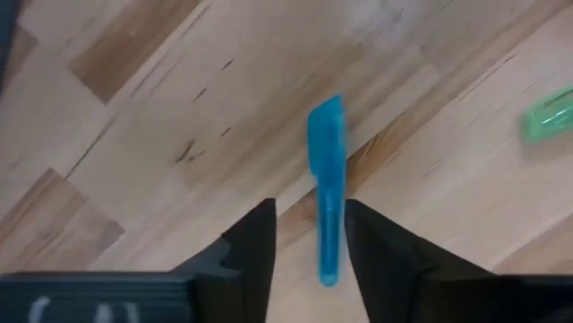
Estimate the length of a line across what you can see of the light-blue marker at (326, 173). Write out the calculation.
Actual size ≈ 9.0 cm
Opposite edges: (326, 100), (326, 286)
Size in the image = 286 - 100 = 186 px
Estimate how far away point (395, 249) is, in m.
0.069
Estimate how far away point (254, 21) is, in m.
0.115
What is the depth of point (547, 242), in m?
0.145
